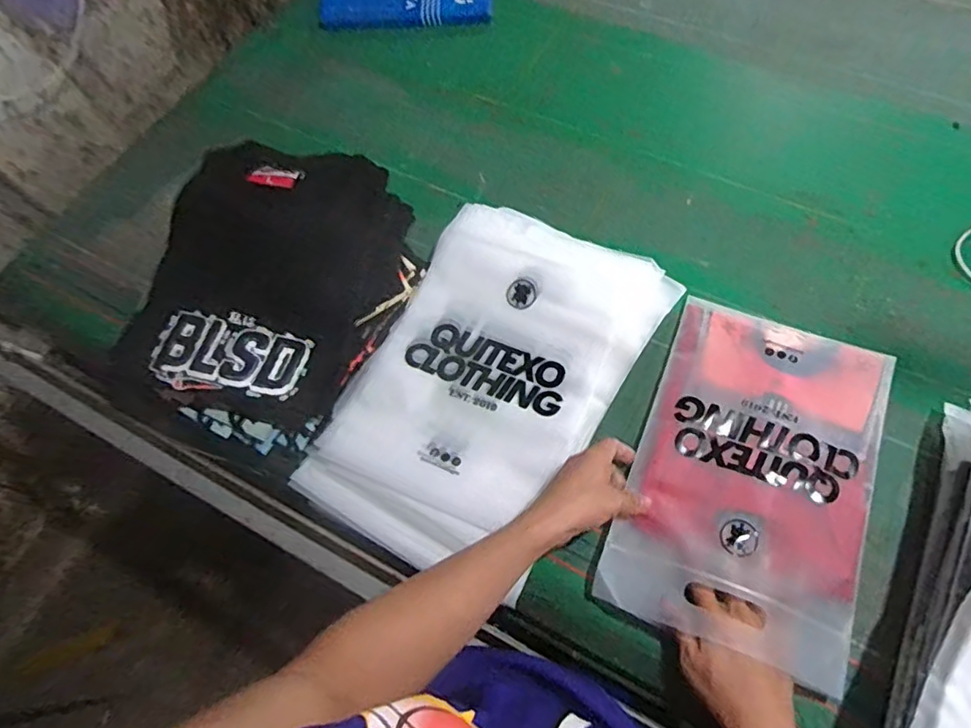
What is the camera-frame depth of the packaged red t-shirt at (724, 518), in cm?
59.7
